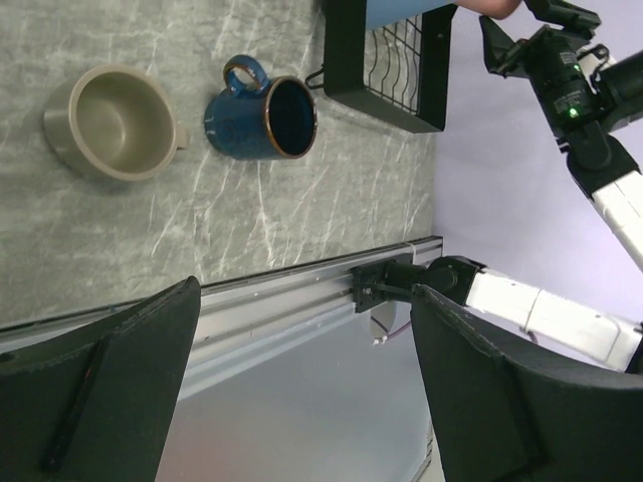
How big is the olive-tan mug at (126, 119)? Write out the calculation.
Physical size ≈ 7.4 cm
Edge pixels: (60, 157), (167, 96)
Apparent size = √((167 - 60)² + (157 - 96)²) = 123 px
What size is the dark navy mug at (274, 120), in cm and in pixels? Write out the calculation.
Physical size ≈ 8.7 cm
Edge pixels: (217, 96), (314, 138)
Apparent size = √((314 - 217)² + (138 - 96)²) = 106 px
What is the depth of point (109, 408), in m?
0.087
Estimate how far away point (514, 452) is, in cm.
6.9
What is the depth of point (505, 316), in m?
0.524
